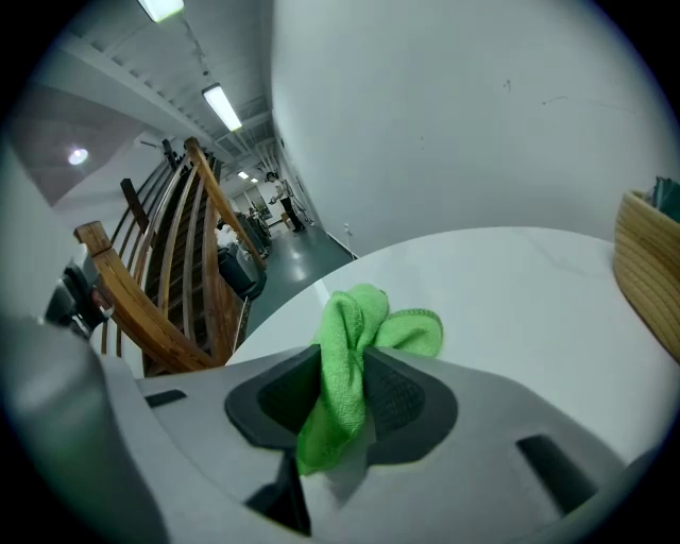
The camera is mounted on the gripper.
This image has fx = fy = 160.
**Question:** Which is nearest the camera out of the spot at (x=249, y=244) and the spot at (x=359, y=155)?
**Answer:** The spot at (x=359, y=155)

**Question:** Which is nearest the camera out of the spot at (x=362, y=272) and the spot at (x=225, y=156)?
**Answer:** The spot at (x=362, y=272)

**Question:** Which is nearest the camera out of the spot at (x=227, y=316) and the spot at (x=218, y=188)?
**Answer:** The spot at (x=227, y=316)

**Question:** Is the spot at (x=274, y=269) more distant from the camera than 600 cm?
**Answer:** Nope

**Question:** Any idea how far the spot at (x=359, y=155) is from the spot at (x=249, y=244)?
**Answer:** 218 cm

